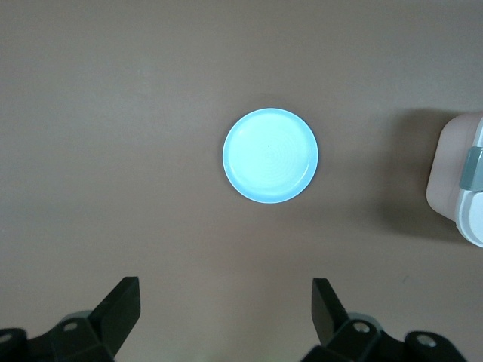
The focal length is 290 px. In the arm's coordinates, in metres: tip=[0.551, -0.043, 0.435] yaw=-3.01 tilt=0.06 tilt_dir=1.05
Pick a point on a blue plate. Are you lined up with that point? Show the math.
Blue plate: at (270, 154)
Going straight down, the gripper lands at: (246, 185)
Gap right in the picture: about 0.049 m
Gap up in the picture: about 0.062 m
Picture right, in the arm's axes = (cos(yaw), sin(yaw)) = (cos(-3.01), sin(-3.01)) = (-0.991, -0.131)
Picture up, in the arm's axes = (-sin(yaw), cos(yaw)) = (0.131, -0.991)
Move = gap right * picture right + gap up * picture up = 0.049 * (-0.991, -0.131) + 0.062 * (0.131, -0.991) = (-0.040, -0.068) m
Target = tip + move = (0.551, -0.043) + (-0.040, -0.068) = (0.511, -0.111) m
Distance to move = sqrt((-0.040)^2 + (-0.068)^2) = 0.079 m
Lined up (within 0.02 m)? 0.079 >= 0.02, so no
